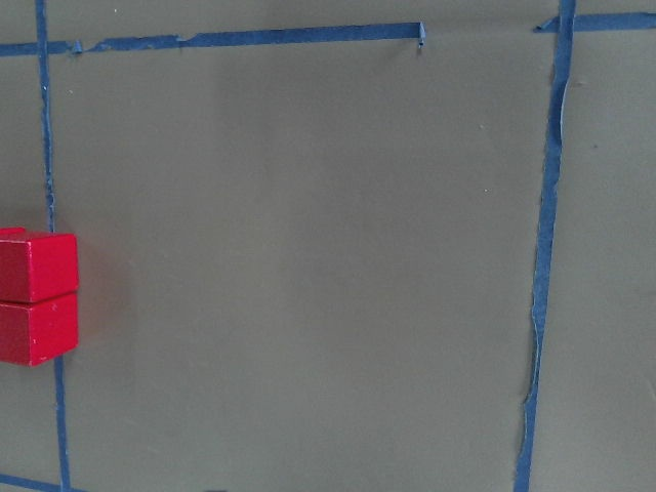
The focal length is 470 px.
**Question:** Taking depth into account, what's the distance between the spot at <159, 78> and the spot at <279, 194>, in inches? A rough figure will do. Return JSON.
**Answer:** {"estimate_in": 5}

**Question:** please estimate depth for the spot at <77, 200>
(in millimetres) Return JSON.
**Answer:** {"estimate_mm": 401}

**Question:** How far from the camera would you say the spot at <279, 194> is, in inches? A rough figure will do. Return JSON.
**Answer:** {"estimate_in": 14}

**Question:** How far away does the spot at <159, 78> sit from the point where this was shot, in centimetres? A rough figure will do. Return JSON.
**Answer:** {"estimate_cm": 37}

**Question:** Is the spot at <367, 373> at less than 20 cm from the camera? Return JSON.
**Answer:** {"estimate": false}

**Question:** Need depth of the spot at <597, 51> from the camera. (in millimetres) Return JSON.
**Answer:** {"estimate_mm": 300}

